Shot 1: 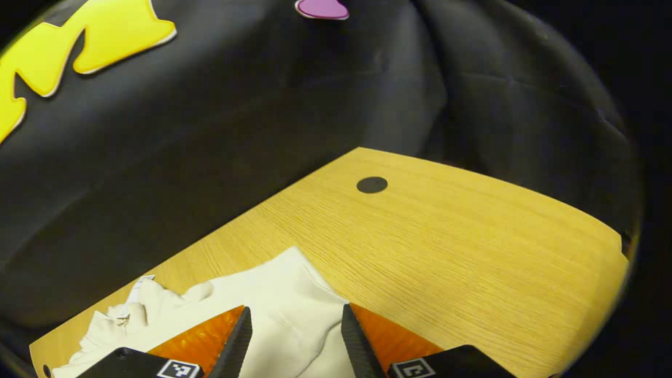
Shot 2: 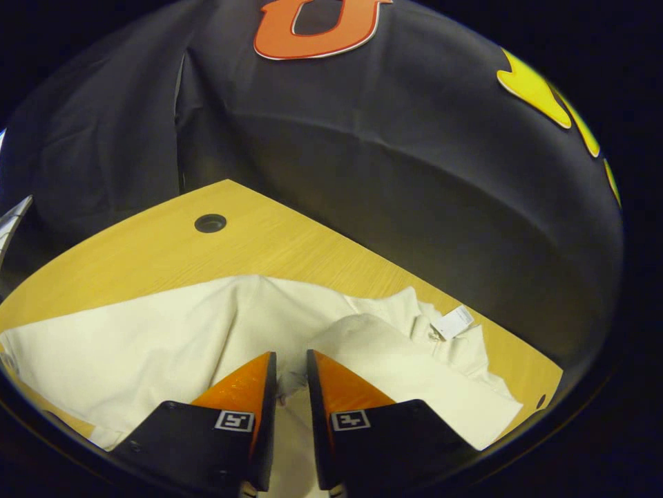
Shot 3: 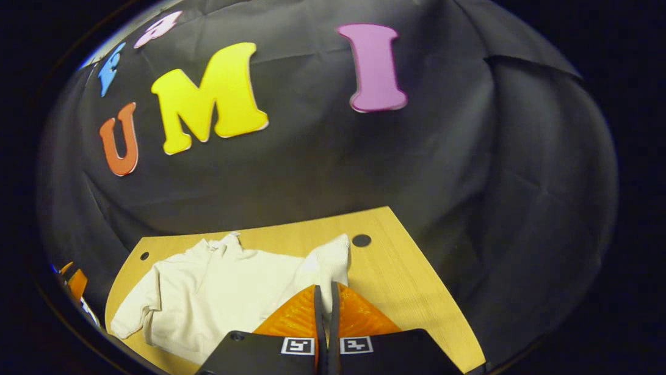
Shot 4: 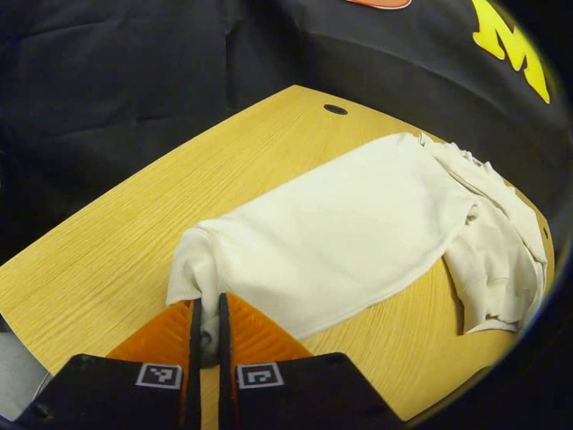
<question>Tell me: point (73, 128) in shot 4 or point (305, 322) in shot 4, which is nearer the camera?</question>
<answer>point (305, 322) in shot 4</answer>
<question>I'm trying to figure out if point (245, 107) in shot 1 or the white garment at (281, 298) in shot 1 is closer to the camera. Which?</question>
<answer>the white garment at (281, 298) in shot 1</answer>
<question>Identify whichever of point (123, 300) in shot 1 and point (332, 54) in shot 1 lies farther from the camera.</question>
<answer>point (332, 54) in shot 1</answer>
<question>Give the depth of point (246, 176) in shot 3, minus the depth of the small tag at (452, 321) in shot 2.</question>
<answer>27.0 cm</answer>
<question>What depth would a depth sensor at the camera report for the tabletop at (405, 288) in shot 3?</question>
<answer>37.1 cm</answer>
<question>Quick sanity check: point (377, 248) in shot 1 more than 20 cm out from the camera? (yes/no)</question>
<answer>yes</answer>
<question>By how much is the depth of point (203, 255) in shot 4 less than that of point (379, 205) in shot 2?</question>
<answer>18.0 cm</answer>
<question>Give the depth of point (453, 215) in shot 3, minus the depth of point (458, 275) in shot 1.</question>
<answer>44.5 cm</answer>
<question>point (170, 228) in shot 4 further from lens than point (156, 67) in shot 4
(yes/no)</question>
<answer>no</answer>
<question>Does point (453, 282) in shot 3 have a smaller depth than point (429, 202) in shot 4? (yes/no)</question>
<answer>no</answer>
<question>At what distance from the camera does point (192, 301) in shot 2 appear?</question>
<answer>20.3 cm</answer>
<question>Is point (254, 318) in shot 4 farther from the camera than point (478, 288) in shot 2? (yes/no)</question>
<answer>no</answer>
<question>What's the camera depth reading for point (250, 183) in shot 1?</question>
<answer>36.6 cm</answer>
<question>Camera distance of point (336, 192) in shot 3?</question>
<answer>61.8 cm</answer>
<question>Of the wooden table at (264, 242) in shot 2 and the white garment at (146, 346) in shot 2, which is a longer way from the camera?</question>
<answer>the wooden table</answer>
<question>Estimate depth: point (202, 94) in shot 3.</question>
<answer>39.6 cm</answer>
